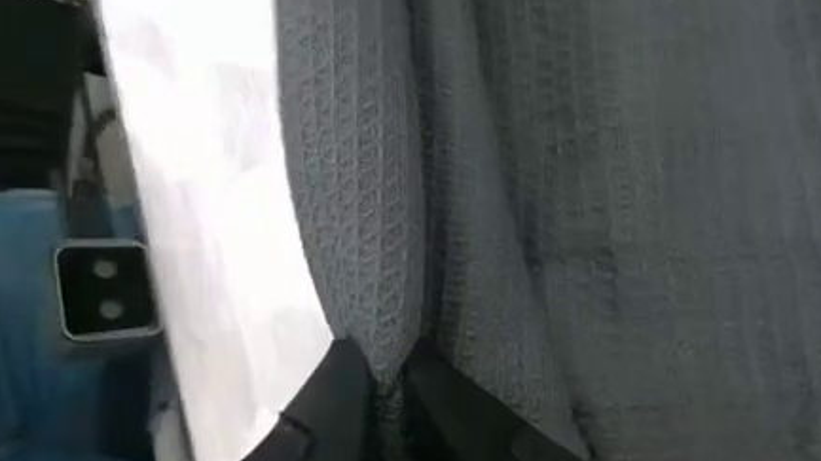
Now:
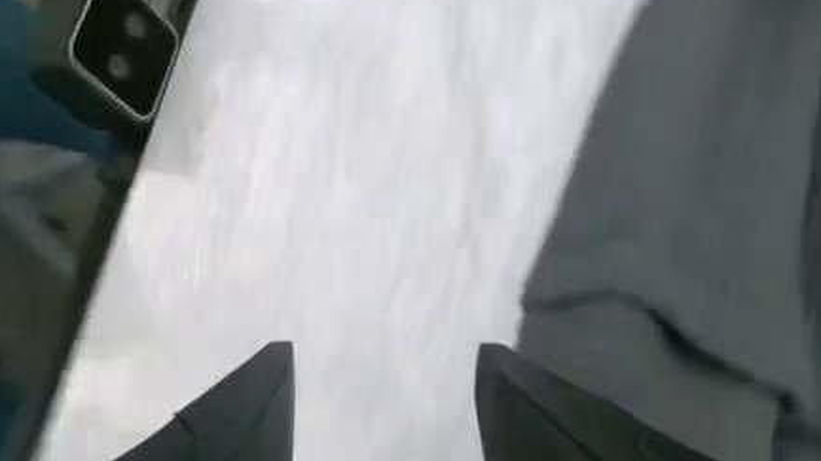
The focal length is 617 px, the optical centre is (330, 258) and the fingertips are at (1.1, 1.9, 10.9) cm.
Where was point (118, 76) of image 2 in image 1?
[115, 317]
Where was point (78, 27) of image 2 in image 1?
[62, 309]
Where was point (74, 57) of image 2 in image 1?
[75, 335]
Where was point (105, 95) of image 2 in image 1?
[117, 338]
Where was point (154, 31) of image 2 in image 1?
[123, 258]
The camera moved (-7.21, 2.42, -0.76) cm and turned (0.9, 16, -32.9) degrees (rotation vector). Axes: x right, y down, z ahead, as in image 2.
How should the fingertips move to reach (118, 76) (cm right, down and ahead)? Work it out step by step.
Same point in image 1: (115, 317)
Lens distortion: small
Corrected for the turn = (115, 317) rotated by (-0.9, -16, 32.9) degrees = (-95, 137)
Disparity in x = -95 - 118 = -213 px
Pixels from centre = -95 - 330 = -425 px
Depth = (focal length · move right - pixels from centre · move ahead) / disparity = (617 · (-7.21) - (-425) · (-0.76)) / (-213) = (-4448.57 - 323) / (-213) = -4771.57 / (-213) = 22.4 cm
Right of the camera = (x - centre x) · depth / focal length = (118 - 330) · 22.4 / 617 = -7.7 cm
Down from the camera = (y - centre y) · depth / focal length = (76 - 258) · 22.4 / 617 = -6.6 cm
From the fingertips = (right, down, depth) - fingertips = (-7.7, -6.6, 22.4) - (1.1, 1.9, 10.9) = (-8.8, -8.5, 11.5) cm
Between the fingers? no
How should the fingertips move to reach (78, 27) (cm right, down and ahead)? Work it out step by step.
Same point in image 1: (62, 309)
Lens distortion: small
Corrected for the turn = (62, 309) rotated by (-0.9, -16, 32.9) degrees = (-151, 92)
Disparity in x = -151 - 78 = -229 px
Pixels from centre = -151 - 330 = -481 px
Depth = (focal length · move right - pixels from centre · move ahead) / disparity = (617 · (-7.21) - (-481) · (-0.76)) / (-229) = (-4448.57 - 365.56) / (-229) = -4814.13 / (-229) = 21.0 cm
Right of the camera = (x - centre x) · depth / focal length = (78 - 330) · 21.0 / 617 = -8.6 cm
Down from the camera = (y - centre y) · depth / focal length = (27 - 258) · 21.0 / 617 = -7.9 cm
From the fingertips = (right, down, depth) - fingertips = (-8.6, -7.9, 21.0) - (1.1, 1.9, 10.9) = (-9.7, -9.8, 10.1) cm
Between the fingers? no
